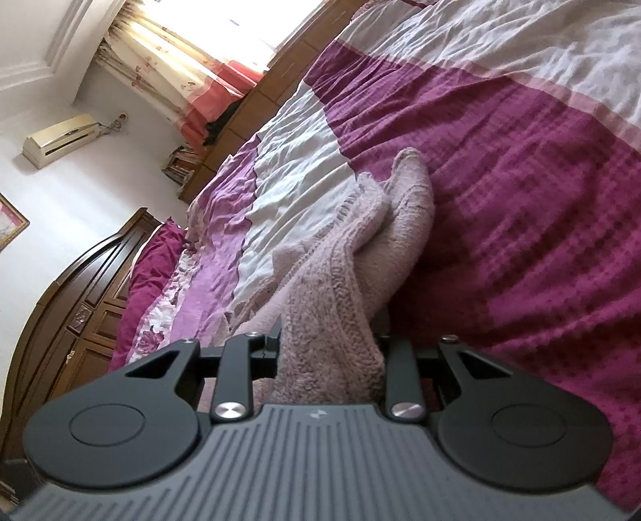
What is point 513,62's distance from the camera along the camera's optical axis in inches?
7.14

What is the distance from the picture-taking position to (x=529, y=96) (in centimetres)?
15.5

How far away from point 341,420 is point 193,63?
109.25 inches

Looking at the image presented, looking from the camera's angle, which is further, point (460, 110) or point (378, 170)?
point (378, 170)

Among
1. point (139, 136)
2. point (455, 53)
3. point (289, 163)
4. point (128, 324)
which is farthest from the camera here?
point (139, 136)

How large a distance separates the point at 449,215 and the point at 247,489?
0.188 m

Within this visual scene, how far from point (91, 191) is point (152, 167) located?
0.818m

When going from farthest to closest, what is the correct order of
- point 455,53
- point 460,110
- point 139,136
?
point 139,136 → point 455,53 → point 460,110

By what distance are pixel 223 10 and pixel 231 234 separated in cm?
254.1

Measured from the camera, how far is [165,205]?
2.306 m

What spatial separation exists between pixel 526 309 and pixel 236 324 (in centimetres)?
34.2

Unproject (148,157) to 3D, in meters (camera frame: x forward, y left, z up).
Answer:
(2.499, 1.692, 0.912)

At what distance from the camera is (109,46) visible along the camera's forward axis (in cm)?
182.3

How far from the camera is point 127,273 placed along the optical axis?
4.881 ft

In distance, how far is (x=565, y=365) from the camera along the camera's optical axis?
0.080 metres

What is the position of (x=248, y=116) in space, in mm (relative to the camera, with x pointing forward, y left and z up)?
(2132, 557, 1039)

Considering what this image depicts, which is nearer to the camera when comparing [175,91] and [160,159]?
[175,91]

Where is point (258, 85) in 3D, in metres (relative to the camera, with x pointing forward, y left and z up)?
(2.017, 0.474, 1.256)

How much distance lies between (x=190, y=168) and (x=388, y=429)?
2858 millimetres

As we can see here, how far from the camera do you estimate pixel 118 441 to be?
0.038 meters

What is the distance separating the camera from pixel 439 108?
0.238 metres

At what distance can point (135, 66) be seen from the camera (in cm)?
194.0

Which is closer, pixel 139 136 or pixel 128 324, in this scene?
pixel 128 324
